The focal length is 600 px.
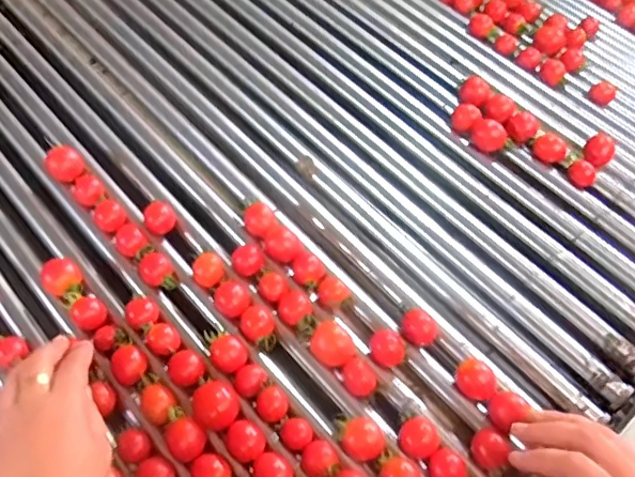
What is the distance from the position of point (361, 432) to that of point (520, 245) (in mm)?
218

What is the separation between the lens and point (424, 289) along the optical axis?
0.516m

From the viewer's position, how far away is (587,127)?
627mm

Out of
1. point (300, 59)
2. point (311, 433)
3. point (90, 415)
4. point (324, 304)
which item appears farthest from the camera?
point (300, 59)

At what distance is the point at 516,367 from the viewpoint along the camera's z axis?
1.580ft

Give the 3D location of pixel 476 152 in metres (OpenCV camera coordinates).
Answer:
(0.151, -0.082, 0.574)

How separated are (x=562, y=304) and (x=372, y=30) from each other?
363 millimetres

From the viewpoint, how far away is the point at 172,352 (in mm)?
471

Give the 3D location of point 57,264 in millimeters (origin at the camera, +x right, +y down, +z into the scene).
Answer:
(-216, 22, 501)

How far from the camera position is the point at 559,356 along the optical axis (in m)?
0.480

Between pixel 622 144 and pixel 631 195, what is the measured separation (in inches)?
3.60

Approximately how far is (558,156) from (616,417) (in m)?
0.233

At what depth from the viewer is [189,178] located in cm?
57.6

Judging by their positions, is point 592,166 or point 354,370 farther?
point 592,166

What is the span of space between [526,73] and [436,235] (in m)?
0.258

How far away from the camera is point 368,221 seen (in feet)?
1.800

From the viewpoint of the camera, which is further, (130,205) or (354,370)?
(130,205)

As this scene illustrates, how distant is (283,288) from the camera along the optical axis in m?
0.497

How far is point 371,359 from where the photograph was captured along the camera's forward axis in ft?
1.553

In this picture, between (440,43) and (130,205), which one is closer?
(130,205)

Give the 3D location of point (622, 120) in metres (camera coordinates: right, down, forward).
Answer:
(0.333, -0.129, 0.659)

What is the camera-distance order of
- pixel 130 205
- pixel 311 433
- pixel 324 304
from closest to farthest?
1. pixel 311 433
2. pixel 324 304
3. pixel 130 205

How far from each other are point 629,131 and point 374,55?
0.935 ft
